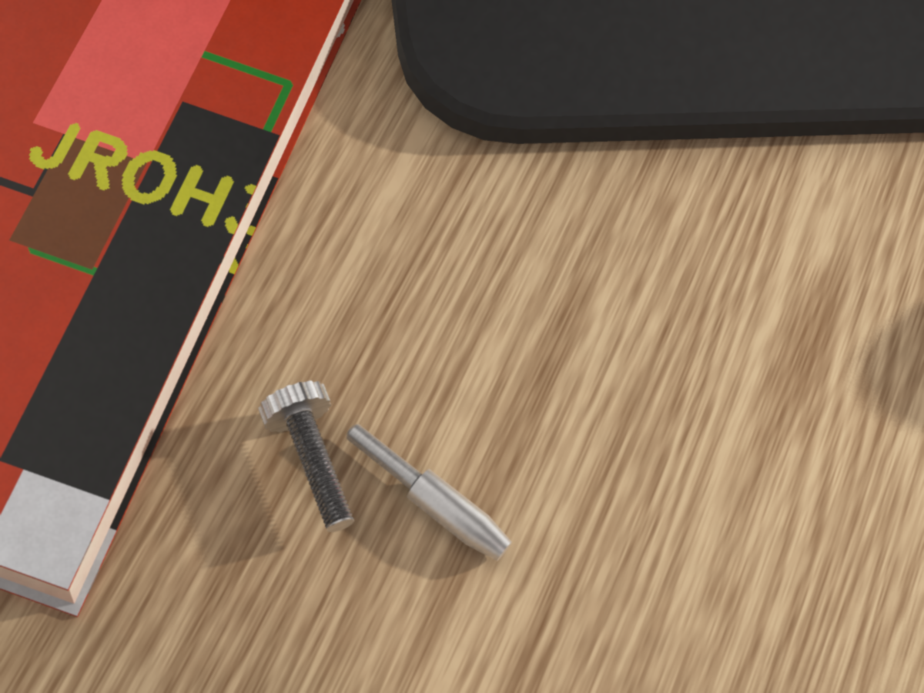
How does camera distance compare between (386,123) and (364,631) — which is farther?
(386,123)

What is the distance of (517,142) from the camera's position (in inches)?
14.03

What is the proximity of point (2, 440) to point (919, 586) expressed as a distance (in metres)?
0.188

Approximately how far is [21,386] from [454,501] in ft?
0.288

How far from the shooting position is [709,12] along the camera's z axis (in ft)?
1.217

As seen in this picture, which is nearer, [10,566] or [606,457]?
[10,566]

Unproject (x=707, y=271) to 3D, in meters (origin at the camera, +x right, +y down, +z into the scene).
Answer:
(0.056, -0.017, 0.351)

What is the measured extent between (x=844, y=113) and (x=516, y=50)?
0.079m

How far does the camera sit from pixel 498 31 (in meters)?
0.361

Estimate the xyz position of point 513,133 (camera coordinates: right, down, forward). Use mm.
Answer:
(12, -49, 353)

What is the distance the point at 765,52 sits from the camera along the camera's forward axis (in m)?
0.368

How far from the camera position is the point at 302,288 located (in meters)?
0.336

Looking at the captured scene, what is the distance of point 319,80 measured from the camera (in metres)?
0.359

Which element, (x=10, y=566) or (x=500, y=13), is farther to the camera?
(x=500, y=13)

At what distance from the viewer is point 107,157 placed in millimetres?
323

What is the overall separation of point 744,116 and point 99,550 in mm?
175

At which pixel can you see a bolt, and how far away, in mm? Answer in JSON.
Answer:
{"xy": [313, 454], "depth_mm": 309}

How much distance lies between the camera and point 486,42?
0.359 meters
